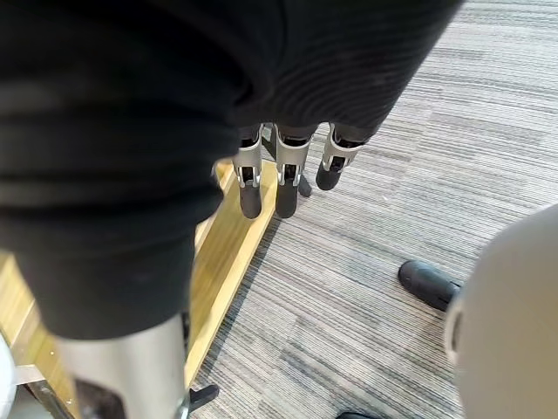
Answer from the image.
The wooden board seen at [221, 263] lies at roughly 22.5 in from the camera.
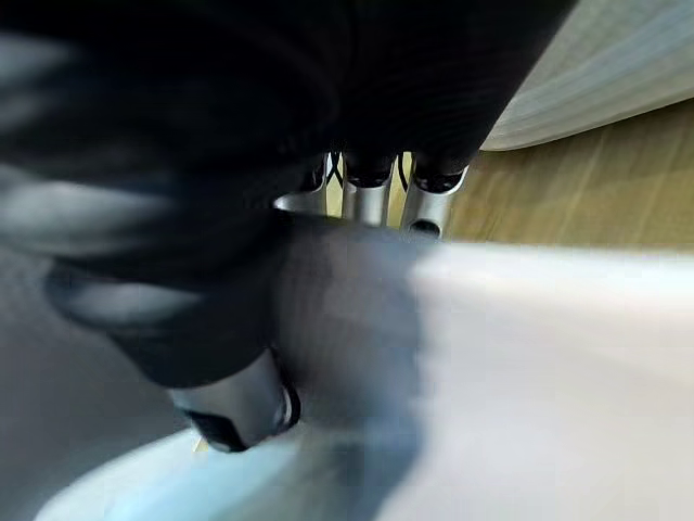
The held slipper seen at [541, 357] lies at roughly 3.0 in from the camera.
